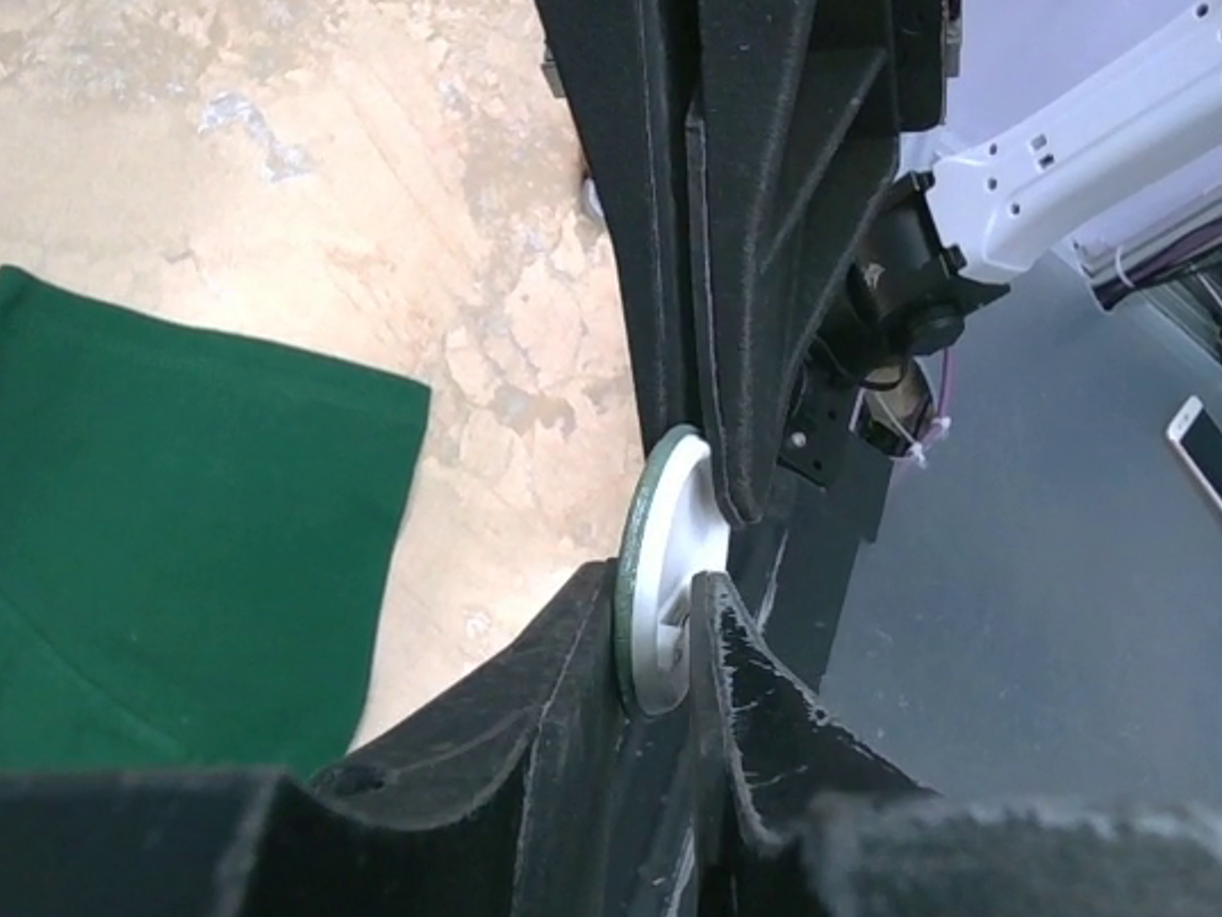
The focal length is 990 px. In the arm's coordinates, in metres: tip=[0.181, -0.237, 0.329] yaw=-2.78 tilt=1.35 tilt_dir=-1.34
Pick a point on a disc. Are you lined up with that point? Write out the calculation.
Disc: at (674, 547)
Where the gripper would land if lowered vertically: (285, 792)
Error right in the image ≈ -0.005 m, after correcting for the viewing angle (in raw pixels, the point is right of the landing spot)
Error up in the image ≈ 0.000 m
Image right, in the arm's axes = (cos(yaw), sin(yaw)) = (cos(-2.78), sin(-2.78)) = (-0.935, -0.354)
Image up, in the arm's axes = (-sin(yaw), cos(yaw)) = (0.354, -0.935)
Move = error right * image right + error up * image up = -0.005 * (-0.935, -0.354) + 0.000 * (0.354, -0.935) = (0.005, 0.002) m
Target = tip + move = (0.181, -0.237) + (0.005, 0.002) = (0.186, -0.235) m
Distance to move = sqrt(0.005^2 + 0.002^2) = 0.005 m
Lined up (within 0.02 m)? 0.005 < 0.02, so yes
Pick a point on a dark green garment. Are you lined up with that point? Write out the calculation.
Dark green garment: at (58, 565)
Where the gripper would land if lowered vertically: (285, 792)
Error right in the image ≈ -0.100 m
Error up in the image ≈ 0.076 m
Image right, in the arm's axes = (cos(yaw), sin(yaw)) = (cos(-2.78), sin(-2.78)) = (-0.935, -0.354)
Image up, in the arm's axes = (-sin(yaw), cos(yaw)) = (0.354, -0.935)
Move = error right * image right + error up * image up = -0.100 * (-0.935, -0.354) + 0.076 * (0.354, -0.935) = (0.120, -0.036) m
Target = tip + move = (0.181, -0.237) + (0.120, -0.036) = (0.301, -0.273) m
Distance to move = sqrt(0.120^2 + (-0.036)^2) = 0.125 m
Lined up (within 0.02 m)? 0.125 >= 0.02, so no
